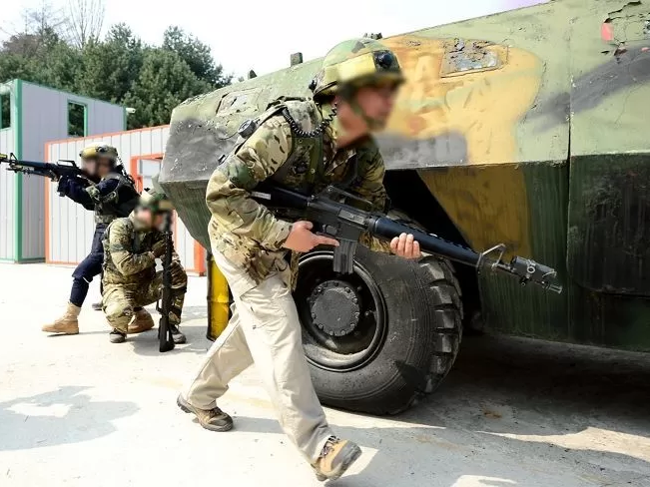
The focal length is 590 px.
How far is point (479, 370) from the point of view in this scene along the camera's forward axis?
3.64 meters

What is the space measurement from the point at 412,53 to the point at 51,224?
11.0 m

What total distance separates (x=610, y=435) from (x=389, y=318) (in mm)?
1109

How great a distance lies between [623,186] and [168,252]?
9.90 ft

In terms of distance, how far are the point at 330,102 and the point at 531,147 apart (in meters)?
0.81

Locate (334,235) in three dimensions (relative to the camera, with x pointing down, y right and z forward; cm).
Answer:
(-3, 4, 215)

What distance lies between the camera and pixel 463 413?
9.40 feet

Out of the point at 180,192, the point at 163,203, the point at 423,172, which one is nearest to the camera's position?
the point at 423,172

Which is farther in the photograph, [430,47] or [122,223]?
[122,223]

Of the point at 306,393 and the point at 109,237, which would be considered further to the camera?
the point at 109,237

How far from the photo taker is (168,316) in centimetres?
406

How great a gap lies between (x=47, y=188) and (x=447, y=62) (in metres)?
11.7

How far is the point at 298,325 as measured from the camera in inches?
82.8

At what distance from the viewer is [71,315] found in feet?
14.8

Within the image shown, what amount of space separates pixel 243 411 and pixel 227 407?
10cm

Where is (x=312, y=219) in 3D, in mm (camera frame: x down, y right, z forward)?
(-90, -48, 2160)

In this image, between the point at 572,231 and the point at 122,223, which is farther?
the point at 122,223

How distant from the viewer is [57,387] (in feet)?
10.4

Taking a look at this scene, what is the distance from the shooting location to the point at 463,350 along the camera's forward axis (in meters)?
4.14

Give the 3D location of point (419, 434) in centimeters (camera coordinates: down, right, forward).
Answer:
(83, 41, 256)

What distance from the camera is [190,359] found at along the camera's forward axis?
12.6ft

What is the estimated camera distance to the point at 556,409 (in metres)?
2.95

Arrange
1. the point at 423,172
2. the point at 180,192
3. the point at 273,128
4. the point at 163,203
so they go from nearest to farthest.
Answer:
the point at 273,128 → the point at 423,172 → the point at 180,192 → the point at 163,203
